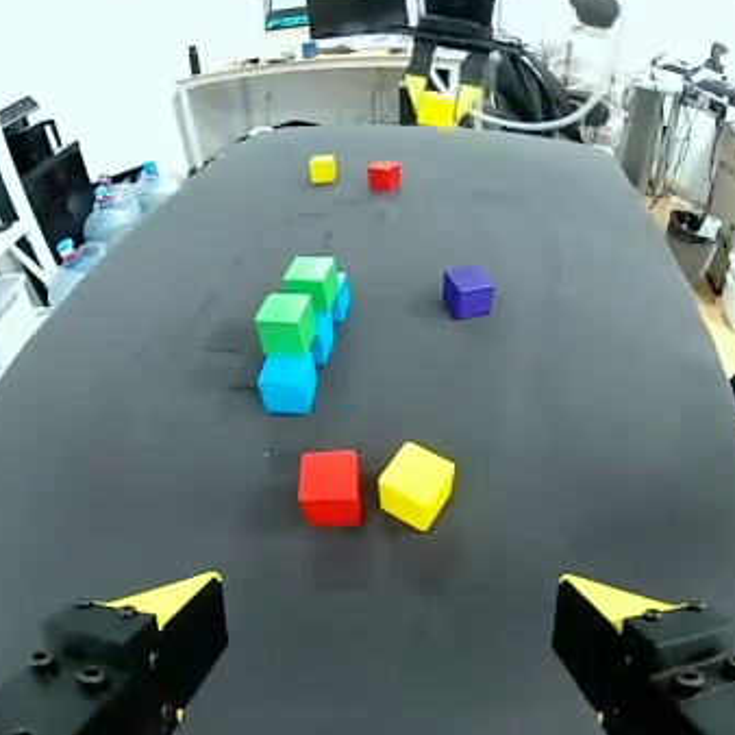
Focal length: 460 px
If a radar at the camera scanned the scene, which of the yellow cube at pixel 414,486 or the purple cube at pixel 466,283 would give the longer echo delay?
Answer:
the purple cube
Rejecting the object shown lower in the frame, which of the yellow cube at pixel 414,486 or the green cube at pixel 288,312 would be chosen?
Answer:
the green cube
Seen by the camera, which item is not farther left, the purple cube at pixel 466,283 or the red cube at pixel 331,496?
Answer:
the purple cube
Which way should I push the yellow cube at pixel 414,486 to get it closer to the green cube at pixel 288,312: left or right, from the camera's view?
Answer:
left
